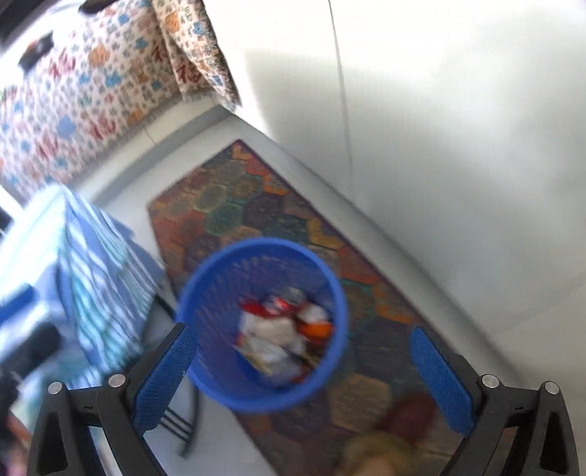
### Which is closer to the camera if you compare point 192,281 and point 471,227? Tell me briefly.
Going with point 471,227.

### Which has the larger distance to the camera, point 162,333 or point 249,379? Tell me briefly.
Looks like point 162,333.

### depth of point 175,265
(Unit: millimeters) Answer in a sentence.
It's roughly 737 millimetres from the lens.

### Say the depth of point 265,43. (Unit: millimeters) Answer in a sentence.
That's 410 millimetres.

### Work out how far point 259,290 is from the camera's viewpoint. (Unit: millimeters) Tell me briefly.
Close to 496 millimetres.

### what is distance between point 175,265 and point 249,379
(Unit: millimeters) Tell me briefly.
Just about 446 millimetres.

